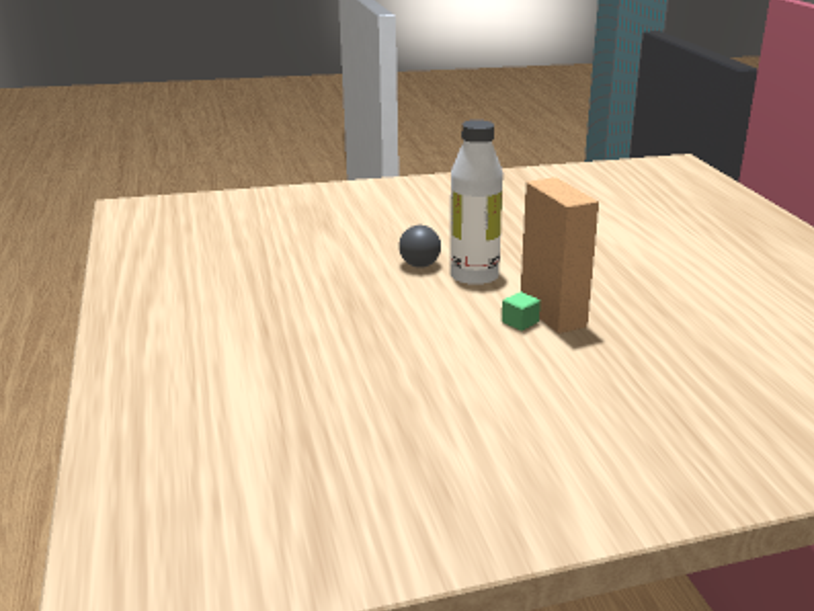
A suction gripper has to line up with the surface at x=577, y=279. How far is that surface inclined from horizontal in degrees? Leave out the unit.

90

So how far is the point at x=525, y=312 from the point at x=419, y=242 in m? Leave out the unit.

0.154

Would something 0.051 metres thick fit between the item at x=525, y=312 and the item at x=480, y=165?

yes

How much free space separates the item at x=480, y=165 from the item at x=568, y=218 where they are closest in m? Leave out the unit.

0.052

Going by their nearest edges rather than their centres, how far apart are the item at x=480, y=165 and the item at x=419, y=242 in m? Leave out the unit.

0.011

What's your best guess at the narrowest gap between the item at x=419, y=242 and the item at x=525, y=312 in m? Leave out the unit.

0.120

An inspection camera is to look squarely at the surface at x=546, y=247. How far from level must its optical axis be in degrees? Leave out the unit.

0

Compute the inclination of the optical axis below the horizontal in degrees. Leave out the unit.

27

